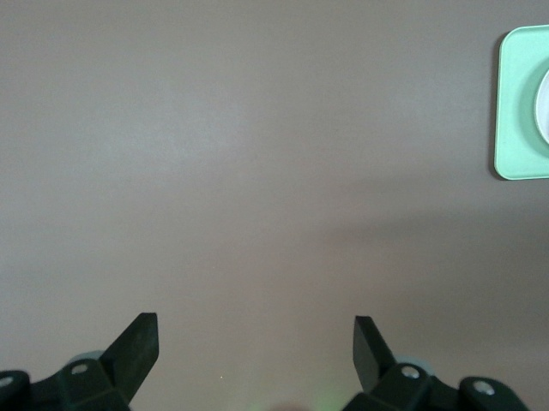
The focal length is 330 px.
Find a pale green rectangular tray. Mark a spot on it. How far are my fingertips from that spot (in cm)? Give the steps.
Where the fingertips would meet: pixel (256, 334), depth ≈ 16.4 cm
Pale green rectangular tray: pixel (521, 158), depth ≈ 61.2 cm
Ahead = object depth - fingertip depth = 61.2 - 16.4 = 44.8 cm
Right of the fingertips ≈ 46.3 cm
Down from the fingertips ≈ -15.6 cm
Total distance = √(ahead² + right² + down²) = √(44.8² + 46.3² + (-15.6)²) = 66.3 cm
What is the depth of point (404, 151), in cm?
62.0
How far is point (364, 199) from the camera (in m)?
0.64
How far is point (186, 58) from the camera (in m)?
0.60
